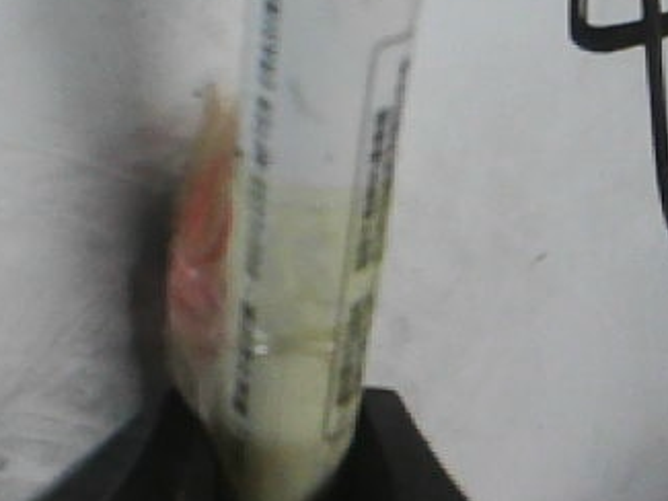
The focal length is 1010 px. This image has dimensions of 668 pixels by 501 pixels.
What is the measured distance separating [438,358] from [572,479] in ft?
0.153

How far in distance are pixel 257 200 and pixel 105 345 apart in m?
0.038

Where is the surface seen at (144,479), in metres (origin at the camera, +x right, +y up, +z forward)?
(-0.017, -0.020, 0.091)

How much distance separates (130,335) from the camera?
0.403ft

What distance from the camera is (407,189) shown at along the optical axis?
145 millimetres

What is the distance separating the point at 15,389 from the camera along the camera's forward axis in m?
0.115

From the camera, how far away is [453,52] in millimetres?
144

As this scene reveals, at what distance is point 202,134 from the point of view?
0.120 metres

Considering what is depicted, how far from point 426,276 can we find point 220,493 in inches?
2.47

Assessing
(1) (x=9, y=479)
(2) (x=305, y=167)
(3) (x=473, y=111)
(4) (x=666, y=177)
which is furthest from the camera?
(4) (x=666, y=177)

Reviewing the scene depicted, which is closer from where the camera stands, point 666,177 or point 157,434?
point 157,434

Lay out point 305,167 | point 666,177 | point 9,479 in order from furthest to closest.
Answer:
point 666,177
point 9,479
point 305,167

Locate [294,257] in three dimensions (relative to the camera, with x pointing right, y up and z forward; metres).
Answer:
(-0.004, -0.001, 0.095)

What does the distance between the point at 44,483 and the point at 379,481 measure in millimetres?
47

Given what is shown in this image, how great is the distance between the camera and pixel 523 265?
0.165 metres

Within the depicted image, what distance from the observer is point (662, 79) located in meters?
0.176

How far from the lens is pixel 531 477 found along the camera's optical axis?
180 mm

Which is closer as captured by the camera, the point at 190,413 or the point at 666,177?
the point at 190,413

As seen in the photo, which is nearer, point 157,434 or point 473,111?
point 157,434

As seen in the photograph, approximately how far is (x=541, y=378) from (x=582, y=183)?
34 millimetres

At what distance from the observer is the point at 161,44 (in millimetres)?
115

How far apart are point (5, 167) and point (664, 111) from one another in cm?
11.8

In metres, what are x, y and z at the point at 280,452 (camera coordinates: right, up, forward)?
(-0.006, -0.021, 0.107)
